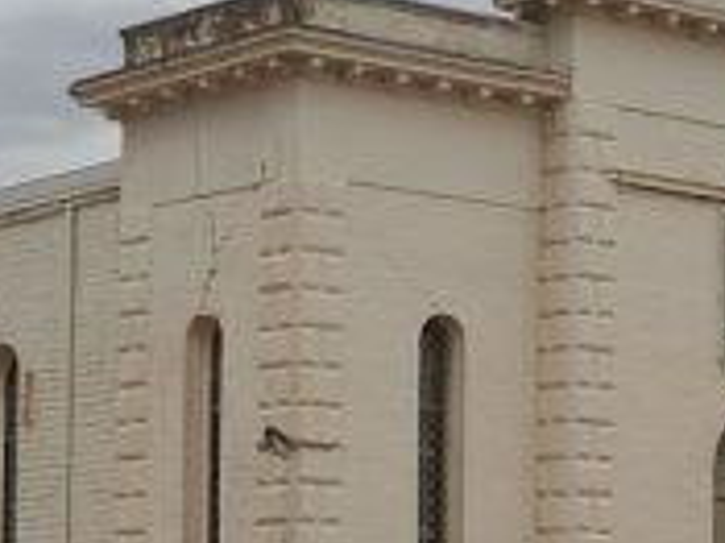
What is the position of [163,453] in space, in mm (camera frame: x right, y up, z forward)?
(-1379, -1264, 26702)

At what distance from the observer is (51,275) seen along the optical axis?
28.5 metres

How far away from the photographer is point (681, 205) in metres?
27.3

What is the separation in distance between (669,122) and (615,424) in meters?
2.24

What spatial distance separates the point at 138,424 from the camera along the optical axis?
88.3 feet

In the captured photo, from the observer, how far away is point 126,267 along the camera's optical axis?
2733 cm

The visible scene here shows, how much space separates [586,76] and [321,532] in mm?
3819

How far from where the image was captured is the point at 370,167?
26010 mm

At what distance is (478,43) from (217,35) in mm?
1807

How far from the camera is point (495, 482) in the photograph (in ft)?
86.9

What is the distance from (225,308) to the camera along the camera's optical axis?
86.1 feet

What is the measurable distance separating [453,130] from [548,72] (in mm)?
797

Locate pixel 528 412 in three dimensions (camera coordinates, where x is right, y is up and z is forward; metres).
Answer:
(1.15, -0.98, 26.71)

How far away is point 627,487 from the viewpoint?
1054 inches

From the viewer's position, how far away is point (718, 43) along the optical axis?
2755 centimetres

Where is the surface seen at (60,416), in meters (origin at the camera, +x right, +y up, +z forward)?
(-2.21, -1.06, 28.20)

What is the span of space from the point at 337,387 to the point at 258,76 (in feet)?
7.01

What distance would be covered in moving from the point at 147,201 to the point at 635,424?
378 centimetres
